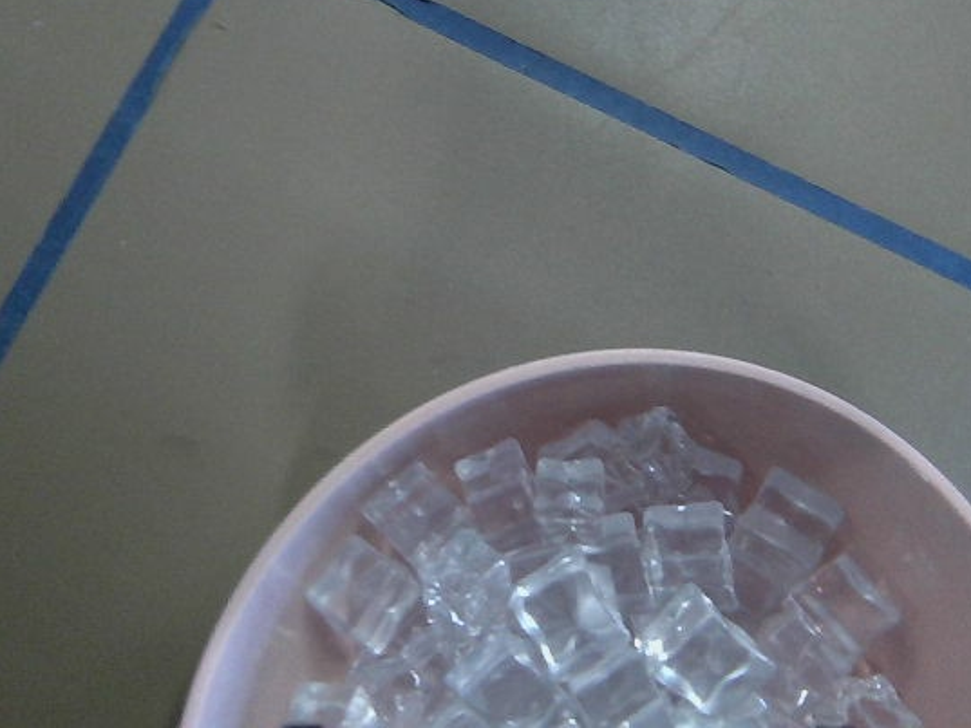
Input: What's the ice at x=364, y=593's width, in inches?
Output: 1.0
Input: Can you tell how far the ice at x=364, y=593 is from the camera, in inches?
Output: 9.2
